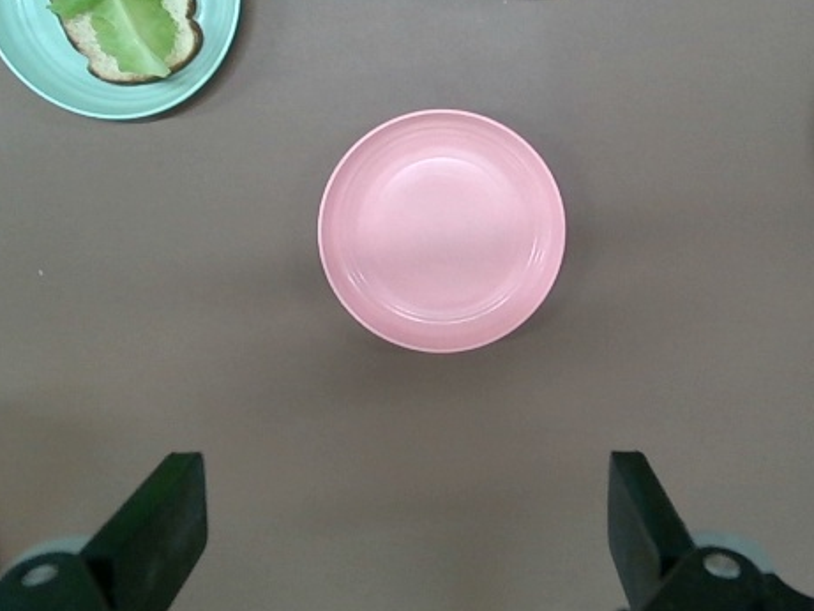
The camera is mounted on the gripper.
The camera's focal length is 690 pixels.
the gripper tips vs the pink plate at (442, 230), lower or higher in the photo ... lower
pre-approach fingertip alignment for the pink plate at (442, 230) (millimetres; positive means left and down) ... [-1, -9]
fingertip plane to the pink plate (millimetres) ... 405
